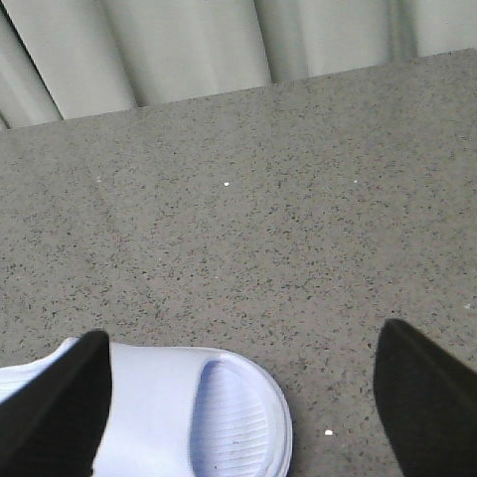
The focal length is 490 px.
Query: Say the move that gets the fingers lined up with the slipper at (196, 411). Use cm. Positive means right and up.
Result: [-2, -11]
Query: Tool tip moves 5.3cm along its heading. Still short of the slipper at (196, 411) afterwards? Yes or no?
Result: yes
